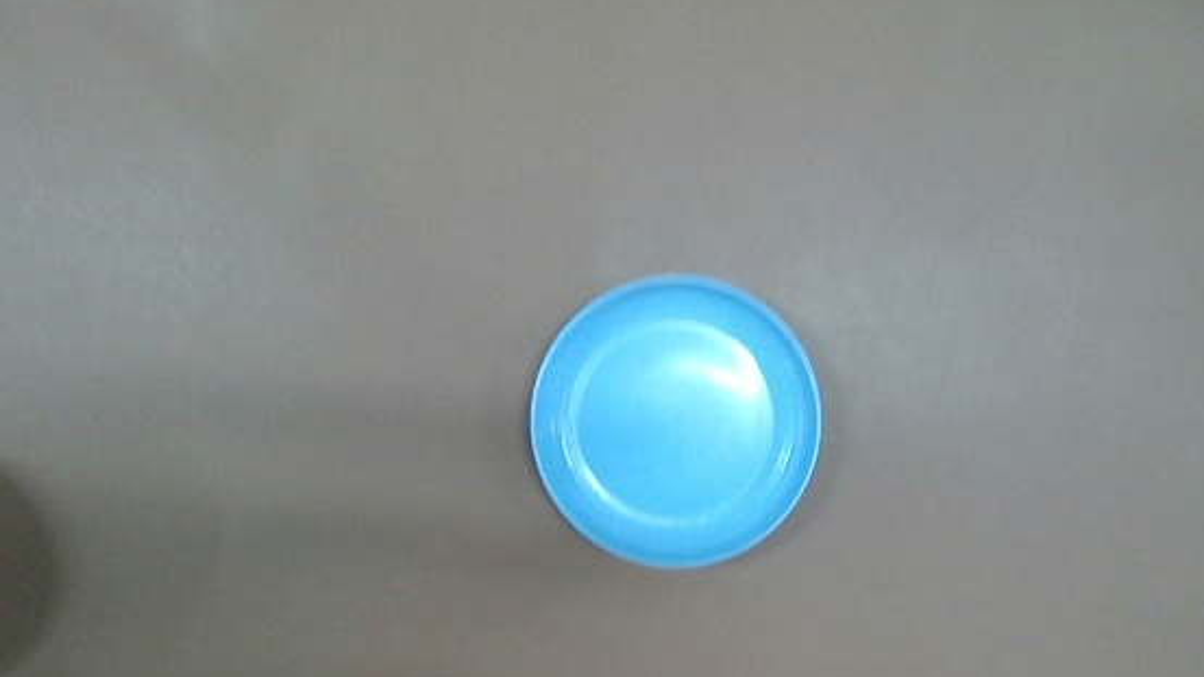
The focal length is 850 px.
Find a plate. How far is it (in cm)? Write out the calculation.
Position in the image: (676, 395)
Opposite edges: (676, 275), (676, 567)
Apparent span = 567 - 275 = 292 px
Actual span ~ 20.0 cm
Distance = focal length * actual span / apparent span = 850 * 20.0 / 292 = 58.2 cm
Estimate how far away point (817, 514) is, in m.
0.604
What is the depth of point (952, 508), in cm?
60.4
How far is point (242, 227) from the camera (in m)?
0.580
